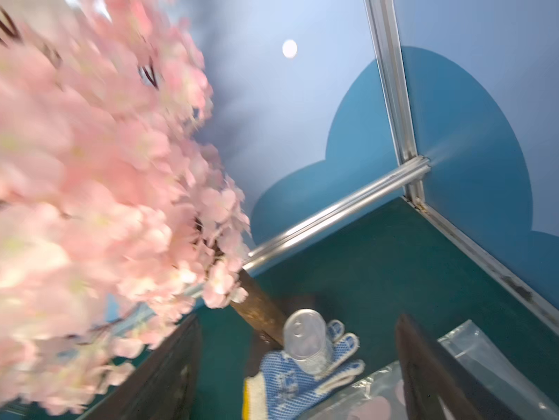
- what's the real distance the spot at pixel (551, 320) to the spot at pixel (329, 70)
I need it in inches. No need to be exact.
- 19in
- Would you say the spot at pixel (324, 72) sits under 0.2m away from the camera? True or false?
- false
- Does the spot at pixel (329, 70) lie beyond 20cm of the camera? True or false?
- true
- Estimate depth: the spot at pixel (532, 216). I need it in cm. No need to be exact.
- 30cm
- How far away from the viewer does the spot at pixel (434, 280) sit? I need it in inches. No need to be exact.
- 16in
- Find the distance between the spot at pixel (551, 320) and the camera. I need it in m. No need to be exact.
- 0.31m
